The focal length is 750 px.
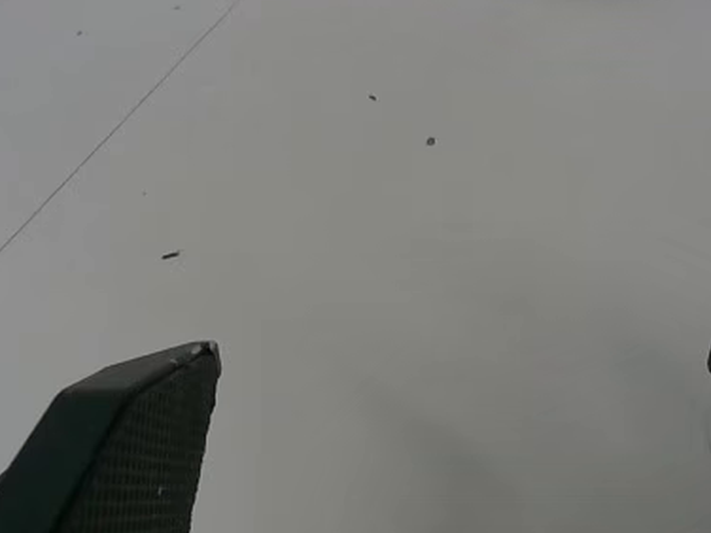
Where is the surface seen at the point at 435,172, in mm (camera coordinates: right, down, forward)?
(22, -26, 209)

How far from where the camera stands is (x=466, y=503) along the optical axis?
14.5cm

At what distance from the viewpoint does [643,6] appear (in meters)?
0.212

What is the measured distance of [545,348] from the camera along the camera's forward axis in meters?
0.161

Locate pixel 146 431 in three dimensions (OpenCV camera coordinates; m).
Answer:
(-0.022, 0.017, 0.077)

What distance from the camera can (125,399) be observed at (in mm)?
74

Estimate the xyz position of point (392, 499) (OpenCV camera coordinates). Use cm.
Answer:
(0.7, 4.8, 15.0)

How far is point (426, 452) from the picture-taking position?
0.514 feet

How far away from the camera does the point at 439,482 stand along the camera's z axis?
0.494 ft

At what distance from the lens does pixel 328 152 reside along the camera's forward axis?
0.233 m

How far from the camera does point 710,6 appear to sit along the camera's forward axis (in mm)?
203

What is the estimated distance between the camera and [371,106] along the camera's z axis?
0.237 metres
